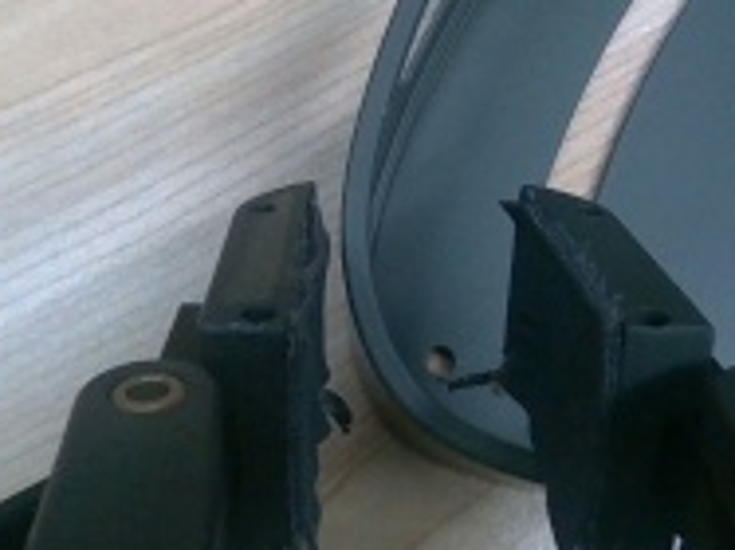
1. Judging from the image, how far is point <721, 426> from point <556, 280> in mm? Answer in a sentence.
I'd say 24 mm.
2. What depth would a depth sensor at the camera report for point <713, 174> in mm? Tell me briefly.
140 mm or so.
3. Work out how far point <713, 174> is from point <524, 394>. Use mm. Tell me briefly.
About 65 mm.
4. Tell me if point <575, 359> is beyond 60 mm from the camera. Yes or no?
Yes.
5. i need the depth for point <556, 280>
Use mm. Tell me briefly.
Roughly 89 mm from the viewpoint.
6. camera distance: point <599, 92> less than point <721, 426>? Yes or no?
No.
